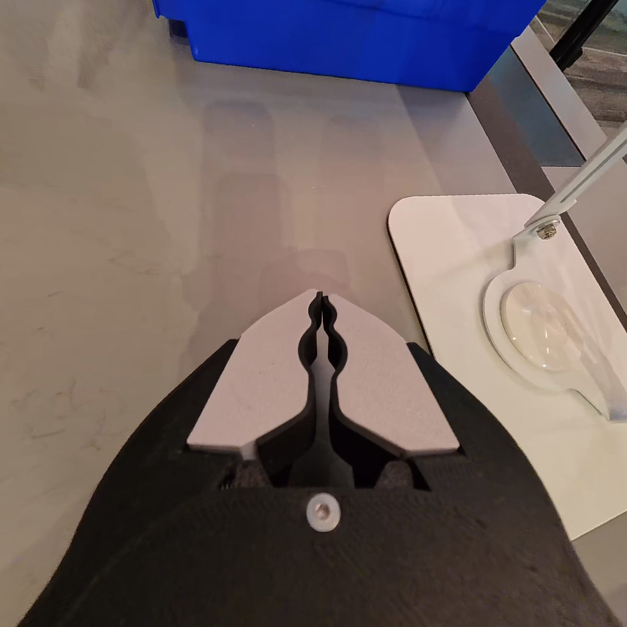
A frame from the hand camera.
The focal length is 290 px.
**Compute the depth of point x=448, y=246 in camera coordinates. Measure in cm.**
20.5 cm

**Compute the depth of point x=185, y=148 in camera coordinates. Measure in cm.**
19.1 cm

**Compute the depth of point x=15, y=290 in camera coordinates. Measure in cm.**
14.2 cm

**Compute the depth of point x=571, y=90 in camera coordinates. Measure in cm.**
34.0 cm

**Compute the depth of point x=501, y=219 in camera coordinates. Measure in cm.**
22.6 cm

